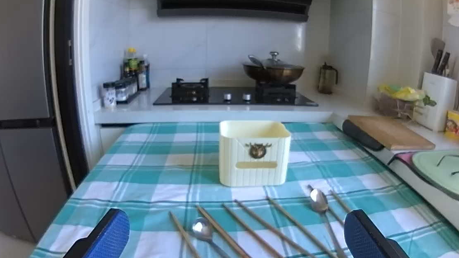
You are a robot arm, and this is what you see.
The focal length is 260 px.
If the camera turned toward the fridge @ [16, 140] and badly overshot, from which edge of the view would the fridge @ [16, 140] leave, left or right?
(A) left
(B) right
B
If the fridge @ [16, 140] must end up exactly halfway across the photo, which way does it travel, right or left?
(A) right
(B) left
A
